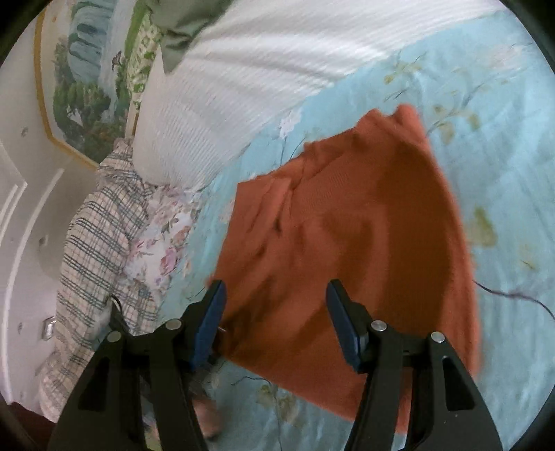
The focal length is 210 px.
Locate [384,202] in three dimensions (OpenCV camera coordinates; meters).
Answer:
(0.096, -0.024, 0.172)

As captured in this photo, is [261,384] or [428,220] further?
[261,384]

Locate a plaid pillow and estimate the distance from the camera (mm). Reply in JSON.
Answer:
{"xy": [96, 235], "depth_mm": 598}

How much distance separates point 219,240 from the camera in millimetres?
475

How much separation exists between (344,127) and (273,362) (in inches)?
12.58

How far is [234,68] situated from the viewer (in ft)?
1.086

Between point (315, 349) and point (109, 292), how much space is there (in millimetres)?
772

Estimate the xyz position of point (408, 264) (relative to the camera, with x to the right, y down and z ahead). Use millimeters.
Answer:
(94, 25, 130)

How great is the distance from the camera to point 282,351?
0.195 m

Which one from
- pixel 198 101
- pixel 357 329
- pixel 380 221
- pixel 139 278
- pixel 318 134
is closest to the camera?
pixel 357 329

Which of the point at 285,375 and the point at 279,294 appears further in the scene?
the point at 279,294

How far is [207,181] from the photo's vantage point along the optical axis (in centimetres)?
68.2

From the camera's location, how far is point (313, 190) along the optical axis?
0.878 ft

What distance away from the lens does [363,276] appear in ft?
0.531

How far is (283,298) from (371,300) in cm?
11.0

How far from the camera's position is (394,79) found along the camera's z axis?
0.214 meters

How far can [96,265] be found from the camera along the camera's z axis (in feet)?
1.857

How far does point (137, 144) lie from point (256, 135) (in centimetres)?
48.8
